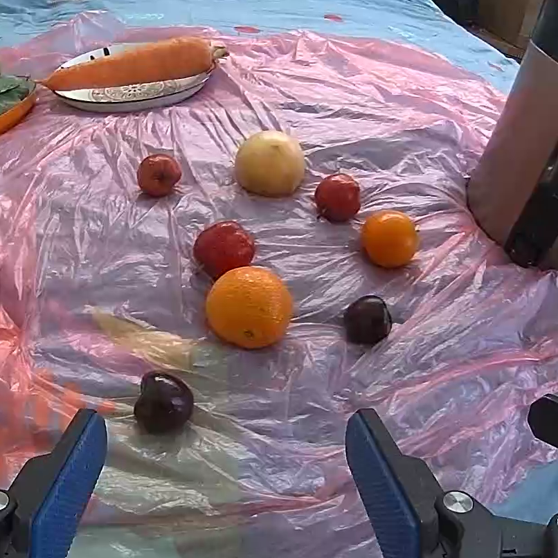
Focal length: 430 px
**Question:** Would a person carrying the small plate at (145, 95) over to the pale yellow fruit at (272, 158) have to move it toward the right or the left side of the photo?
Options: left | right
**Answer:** right

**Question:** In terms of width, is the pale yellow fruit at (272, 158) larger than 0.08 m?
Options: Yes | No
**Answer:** No

